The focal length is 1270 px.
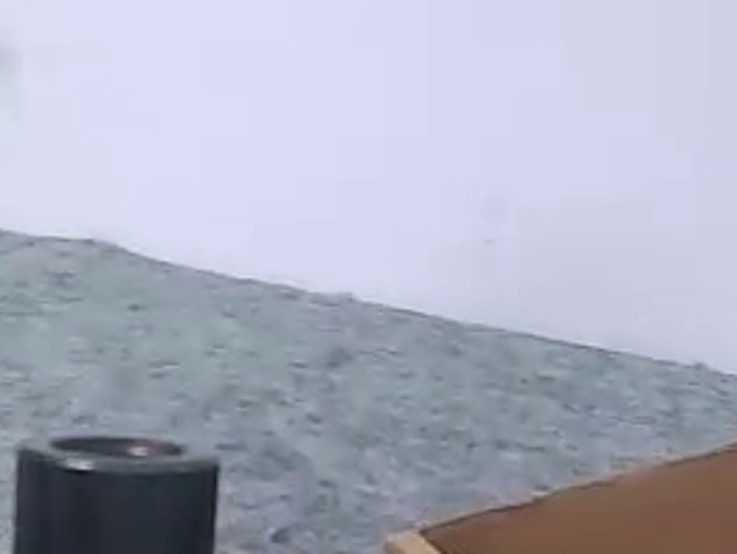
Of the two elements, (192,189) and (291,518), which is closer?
(291,518)

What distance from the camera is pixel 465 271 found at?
578 millimetres

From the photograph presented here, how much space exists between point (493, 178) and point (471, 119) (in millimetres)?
27

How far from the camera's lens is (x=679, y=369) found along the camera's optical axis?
0.551 metres

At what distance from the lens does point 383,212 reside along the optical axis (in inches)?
22.93

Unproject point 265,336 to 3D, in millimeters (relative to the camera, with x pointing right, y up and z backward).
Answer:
(-43, -25, -540)

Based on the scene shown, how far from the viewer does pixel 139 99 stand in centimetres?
61.6

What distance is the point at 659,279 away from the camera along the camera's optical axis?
55.3cm

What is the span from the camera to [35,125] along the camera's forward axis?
642 millimetres

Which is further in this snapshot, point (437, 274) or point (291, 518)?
point (437, 274)

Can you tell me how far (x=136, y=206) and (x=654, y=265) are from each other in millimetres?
246

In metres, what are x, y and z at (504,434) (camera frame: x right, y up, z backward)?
(0.050, -0.058, -0.482)

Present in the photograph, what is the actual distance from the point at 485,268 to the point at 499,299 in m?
0.015

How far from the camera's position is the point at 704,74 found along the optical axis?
20.38 inches

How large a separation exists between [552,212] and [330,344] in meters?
0.108

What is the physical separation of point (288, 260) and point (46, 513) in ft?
1.621

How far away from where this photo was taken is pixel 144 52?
0.605 m

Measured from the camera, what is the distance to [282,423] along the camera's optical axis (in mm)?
467

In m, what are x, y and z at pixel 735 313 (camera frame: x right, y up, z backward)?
(0.145, -0.016, -0.546)

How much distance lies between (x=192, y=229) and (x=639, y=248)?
0.678 feet

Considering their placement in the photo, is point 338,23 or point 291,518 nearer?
point 291,518
